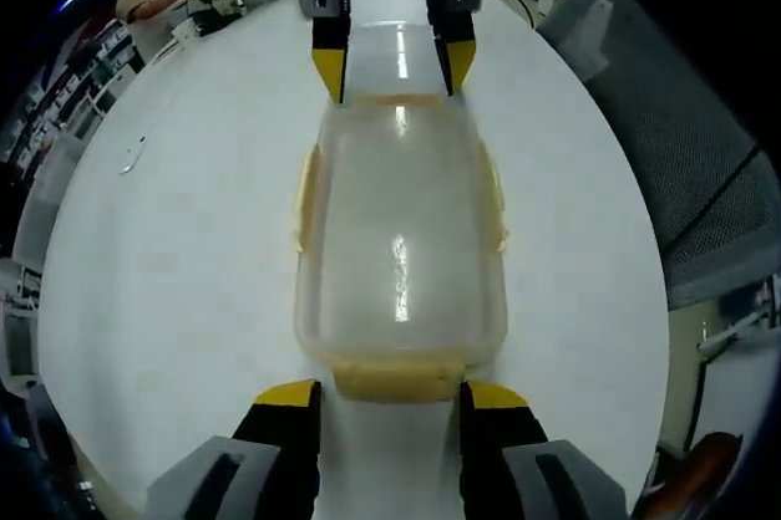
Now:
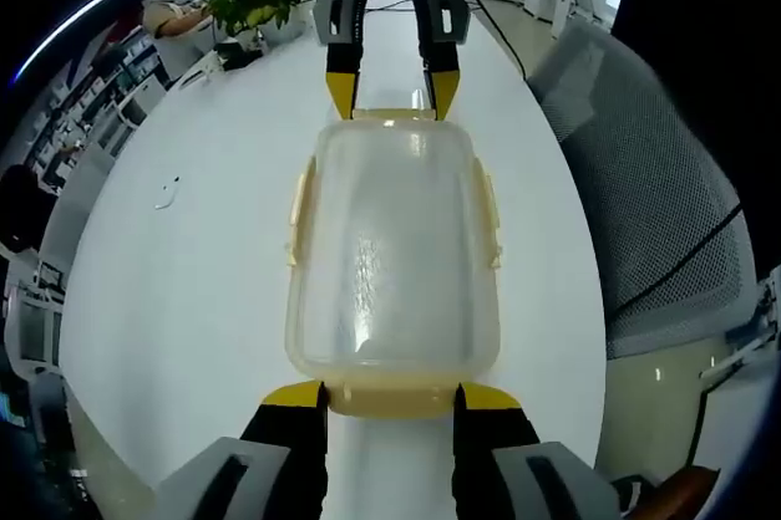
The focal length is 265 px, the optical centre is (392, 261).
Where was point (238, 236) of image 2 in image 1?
[208, 186]
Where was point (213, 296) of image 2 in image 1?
[176, 267]
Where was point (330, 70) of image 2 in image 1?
moved
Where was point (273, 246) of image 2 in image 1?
[253, 190]
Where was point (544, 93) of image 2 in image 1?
[557, 43]
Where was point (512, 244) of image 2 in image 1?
[566, 176]
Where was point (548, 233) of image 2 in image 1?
[597, 168]
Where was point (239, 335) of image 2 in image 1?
[209, 316]
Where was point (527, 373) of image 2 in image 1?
[606, 334]
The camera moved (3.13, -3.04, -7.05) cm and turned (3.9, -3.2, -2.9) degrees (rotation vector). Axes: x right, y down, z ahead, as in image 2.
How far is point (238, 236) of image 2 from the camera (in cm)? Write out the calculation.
In image 1: (208, 186)
Lens distortion: too large to triangulate
Depth: about 25.8 cm
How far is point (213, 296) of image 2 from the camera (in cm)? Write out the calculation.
In image 1: (176, 267)
Lens distortion: too large to triangulate
Depth: about 23.4 cm
